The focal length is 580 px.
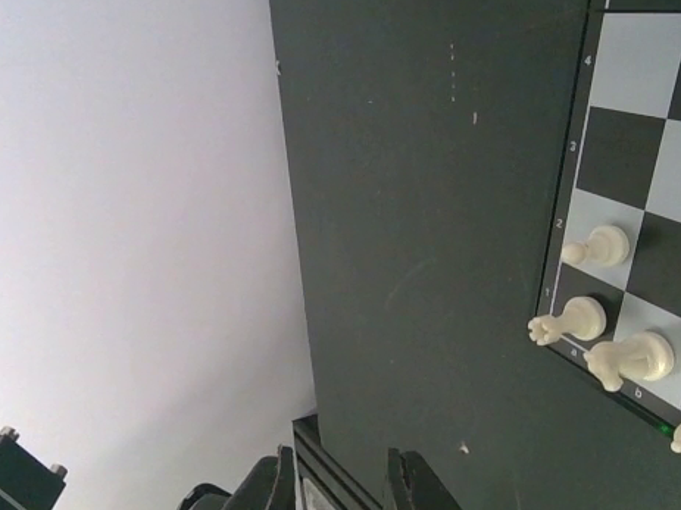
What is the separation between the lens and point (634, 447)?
0.240m

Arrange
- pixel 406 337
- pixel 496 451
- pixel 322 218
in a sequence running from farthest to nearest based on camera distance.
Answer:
pixel 322 218
pixel 406 337
pixel 496 451

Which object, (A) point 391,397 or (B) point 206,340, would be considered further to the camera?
(B) point 206,340

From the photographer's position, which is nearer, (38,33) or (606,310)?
(606,310)

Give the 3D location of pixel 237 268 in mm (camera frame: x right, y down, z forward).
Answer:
(-110, 15, 614)

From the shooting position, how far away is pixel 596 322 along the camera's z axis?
0.223m

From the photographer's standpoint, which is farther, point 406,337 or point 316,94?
point 316,94

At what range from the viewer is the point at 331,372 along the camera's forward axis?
541 millimetres

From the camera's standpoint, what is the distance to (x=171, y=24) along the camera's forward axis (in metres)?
0.557

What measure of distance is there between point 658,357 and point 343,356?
0.330 m

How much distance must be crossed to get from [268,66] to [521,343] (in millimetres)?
424

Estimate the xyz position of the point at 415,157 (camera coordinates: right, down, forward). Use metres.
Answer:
(0.045, -0.059, 0.356)

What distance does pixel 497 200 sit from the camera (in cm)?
29.5

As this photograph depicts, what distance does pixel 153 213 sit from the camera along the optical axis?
570mm

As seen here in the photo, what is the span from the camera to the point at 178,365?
1.962ft

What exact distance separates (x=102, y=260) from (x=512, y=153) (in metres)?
0.420

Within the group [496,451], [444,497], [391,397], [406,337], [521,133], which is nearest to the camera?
[444,497]

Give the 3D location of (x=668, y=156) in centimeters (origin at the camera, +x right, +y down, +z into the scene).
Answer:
(10.8, -3.2, 19.4)

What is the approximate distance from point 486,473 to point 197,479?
15.40 inches

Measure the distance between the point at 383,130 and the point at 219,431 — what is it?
0.403 metres

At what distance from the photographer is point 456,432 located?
0.363 meters

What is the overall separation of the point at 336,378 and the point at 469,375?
0.213 meters

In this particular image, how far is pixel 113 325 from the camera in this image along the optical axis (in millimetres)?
565
